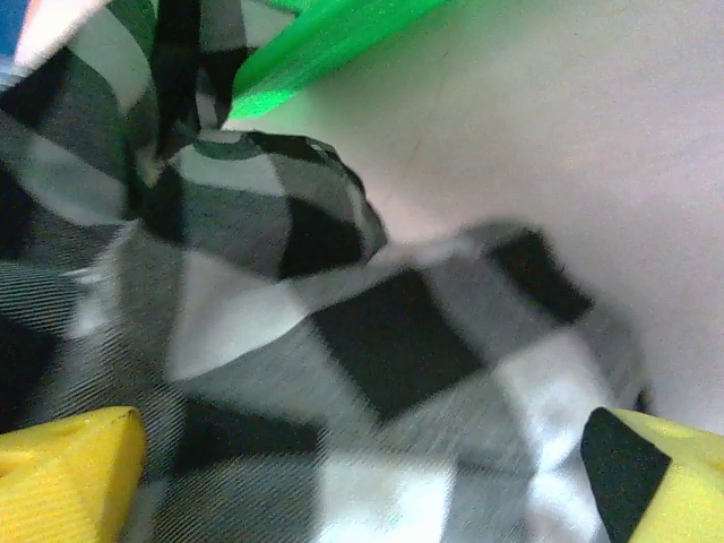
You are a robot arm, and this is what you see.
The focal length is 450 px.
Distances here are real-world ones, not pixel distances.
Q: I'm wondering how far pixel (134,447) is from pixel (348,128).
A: 30.3 centimetres
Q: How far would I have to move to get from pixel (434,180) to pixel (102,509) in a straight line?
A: 26.0 centimetres
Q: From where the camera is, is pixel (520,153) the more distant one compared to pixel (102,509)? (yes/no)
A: yes
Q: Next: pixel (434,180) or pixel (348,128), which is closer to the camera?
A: pixel (434,180)
